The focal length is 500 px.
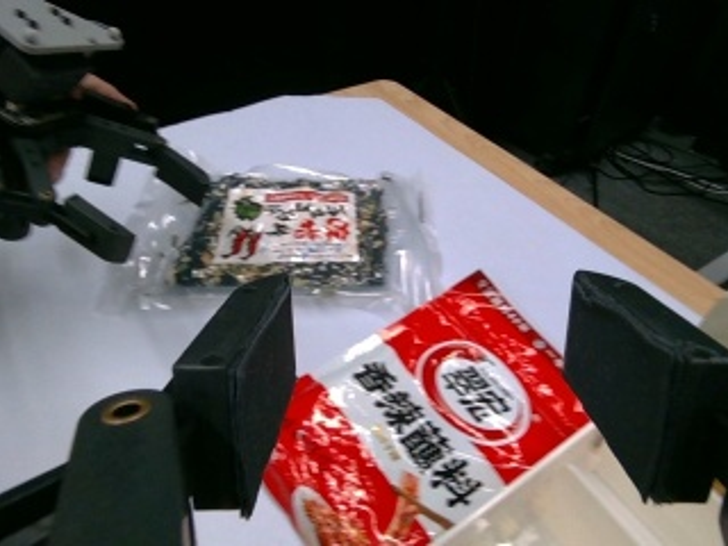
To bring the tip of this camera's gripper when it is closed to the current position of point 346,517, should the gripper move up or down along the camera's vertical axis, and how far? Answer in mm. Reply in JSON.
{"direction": "down", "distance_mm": 126}

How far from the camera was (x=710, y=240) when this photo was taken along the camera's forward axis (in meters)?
1.54

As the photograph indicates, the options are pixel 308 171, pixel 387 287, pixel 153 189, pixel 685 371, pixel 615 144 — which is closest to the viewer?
pixel 685 371

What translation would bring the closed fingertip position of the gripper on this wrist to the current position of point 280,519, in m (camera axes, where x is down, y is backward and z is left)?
(0.135, -0.173, 0.062)

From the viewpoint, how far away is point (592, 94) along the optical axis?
1.58m

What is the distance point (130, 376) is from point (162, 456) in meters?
0.33

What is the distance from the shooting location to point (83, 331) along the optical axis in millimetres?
380

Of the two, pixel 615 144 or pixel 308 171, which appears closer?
pixel 308 171

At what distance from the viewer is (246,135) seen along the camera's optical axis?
1.916ft

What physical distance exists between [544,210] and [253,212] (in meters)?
0.30

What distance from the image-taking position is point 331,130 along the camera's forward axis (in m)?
0.60

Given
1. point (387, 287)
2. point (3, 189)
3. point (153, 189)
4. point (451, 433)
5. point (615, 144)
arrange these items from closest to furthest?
1. point (3, 189)
2. point (451, 433)
3. point (387, 287)
4. point (153, 189)
5. point (615, 144)

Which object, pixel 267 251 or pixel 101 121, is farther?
pixel 267 251

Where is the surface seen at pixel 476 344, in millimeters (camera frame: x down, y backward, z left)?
(53, -360, -83)

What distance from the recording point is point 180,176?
346mm

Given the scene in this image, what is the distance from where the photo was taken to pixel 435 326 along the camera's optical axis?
373 millimetres

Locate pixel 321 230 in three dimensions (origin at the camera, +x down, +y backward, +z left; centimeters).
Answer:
(-3.8, -44.3, 3.7)

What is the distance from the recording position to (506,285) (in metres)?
0.42

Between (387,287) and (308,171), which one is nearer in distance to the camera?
(387,287)

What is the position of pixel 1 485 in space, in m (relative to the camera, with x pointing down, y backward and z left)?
(0.124, -0.299, 0.212)

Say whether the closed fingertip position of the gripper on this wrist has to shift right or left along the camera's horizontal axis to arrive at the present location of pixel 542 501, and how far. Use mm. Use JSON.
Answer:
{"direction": "right", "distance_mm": 85}

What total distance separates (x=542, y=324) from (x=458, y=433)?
0.13 meters

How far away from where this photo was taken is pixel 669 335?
70 millimetres

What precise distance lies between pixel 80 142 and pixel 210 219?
14.2cm

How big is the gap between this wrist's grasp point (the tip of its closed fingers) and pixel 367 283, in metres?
0.29

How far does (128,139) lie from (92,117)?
2.5 centimetres

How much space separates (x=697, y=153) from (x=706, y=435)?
2314 millimetres
